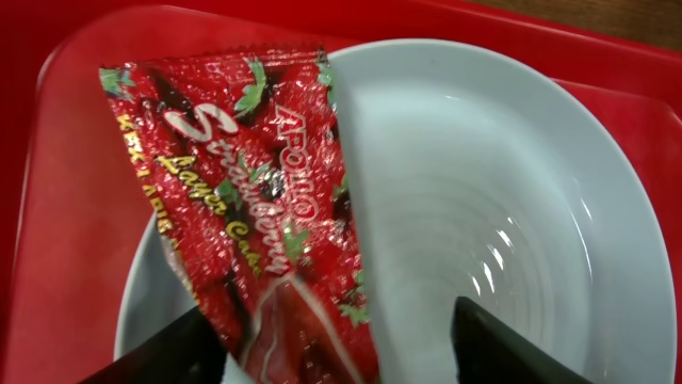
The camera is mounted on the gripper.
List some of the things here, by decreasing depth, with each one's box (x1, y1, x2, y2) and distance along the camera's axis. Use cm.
white plate: [116, 39, 677, 384]; 13.2 cm
red plastic tray: [2, 0, 682, 383]; 10.4 cm

